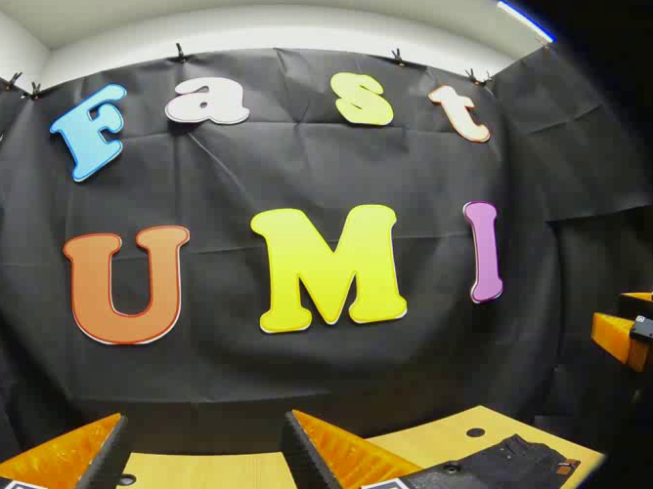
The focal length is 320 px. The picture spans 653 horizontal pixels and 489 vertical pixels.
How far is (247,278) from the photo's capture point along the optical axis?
2.085ft

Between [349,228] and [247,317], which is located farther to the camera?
[349,228]

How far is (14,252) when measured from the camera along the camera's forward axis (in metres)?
0.474

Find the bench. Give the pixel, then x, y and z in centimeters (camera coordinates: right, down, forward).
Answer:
[214,474], at (-18.0, 52.5, 43.9)

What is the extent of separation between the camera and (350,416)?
62.6 cm

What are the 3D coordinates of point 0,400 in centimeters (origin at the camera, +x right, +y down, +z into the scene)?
(-73.7, 40.9, 33.4)

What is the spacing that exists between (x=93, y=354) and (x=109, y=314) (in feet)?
0.375

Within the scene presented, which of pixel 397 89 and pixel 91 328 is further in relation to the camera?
pixel 397 89

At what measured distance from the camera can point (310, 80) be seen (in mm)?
847

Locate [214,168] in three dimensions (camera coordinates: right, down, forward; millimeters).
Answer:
(-248, -211, 685)

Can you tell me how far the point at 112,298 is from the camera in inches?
21.65

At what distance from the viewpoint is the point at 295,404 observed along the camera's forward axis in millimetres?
587

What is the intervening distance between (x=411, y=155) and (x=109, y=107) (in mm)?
863

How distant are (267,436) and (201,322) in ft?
1.086

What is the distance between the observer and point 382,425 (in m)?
0.645

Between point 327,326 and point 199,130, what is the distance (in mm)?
617

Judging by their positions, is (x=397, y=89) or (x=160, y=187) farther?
(x=397, y=89)

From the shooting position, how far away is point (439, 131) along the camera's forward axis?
2.981ft
